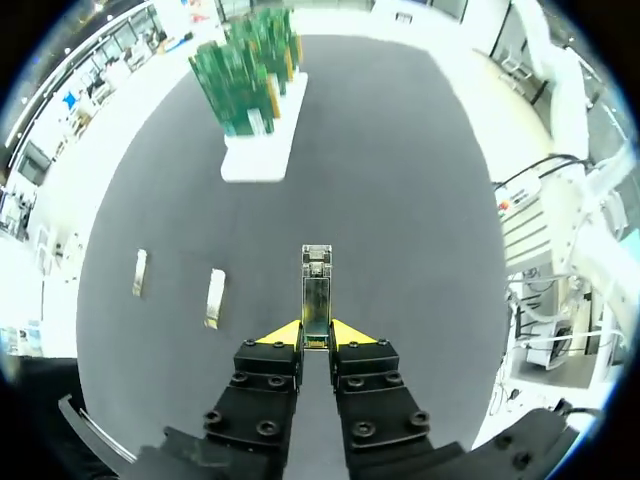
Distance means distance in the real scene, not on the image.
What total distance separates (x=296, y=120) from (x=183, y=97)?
0.319 meters

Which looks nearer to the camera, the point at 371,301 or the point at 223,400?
the point at 223,400

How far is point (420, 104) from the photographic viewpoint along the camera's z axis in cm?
27.6

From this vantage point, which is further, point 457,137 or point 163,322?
point 457,137

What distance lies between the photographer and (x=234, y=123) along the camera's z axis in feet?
0.587

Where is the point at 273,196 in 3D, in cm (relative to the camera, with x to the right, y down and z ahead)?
(-5.3, -5.1, 22.2)

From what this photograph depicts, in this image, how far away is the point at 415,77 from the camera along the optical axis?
0.310 m

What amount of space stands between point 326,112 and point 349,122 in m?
0.039

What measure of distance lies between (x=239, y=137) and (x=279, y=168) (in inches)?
2.37

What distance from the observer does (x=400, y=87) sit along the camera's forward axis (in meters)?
0.291

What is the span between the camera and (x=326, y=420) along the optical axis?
0.151 metres

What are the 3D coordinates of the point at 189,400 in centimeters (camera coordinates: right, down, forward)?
(-14.9, 17.7, 15.1)

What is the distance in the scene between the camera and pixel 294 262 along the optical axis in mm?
201

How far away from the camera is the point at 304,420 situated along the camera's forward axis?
0.495 ft

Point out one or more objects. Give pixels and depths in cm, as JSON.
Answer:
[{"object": "slim silver optical module", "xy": [317, 290], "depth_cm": 10.7}]

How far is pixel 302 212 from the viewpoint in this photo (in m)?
0.216

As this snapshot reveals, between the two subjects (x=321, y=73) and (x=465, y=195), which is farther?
(x=321, y=73)

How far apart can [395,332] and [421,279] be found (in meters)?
0.059
